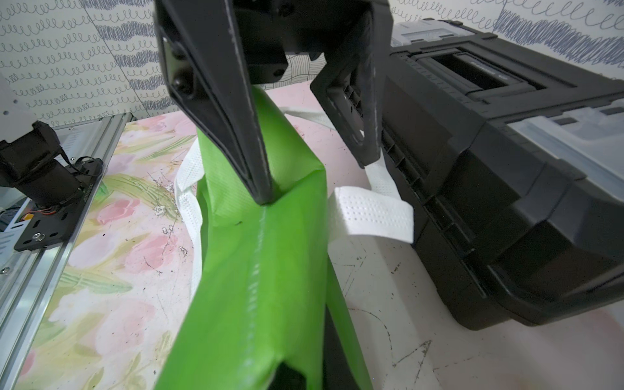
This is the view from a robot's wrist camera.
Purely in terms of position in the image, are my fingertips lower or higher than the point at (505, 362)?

In the image, the fingertips appear higher than the point at (505, 362).

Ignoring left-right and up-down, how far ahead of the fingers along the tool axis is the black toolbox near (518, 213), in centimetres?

It's 6.2 cm.

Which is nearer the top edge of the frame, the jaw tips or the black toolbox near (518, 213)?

The black toolbox near (518, 213) is nearer the top of the frame than the jaw tips.

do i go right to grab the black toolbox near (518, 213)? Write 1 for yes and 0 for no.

1

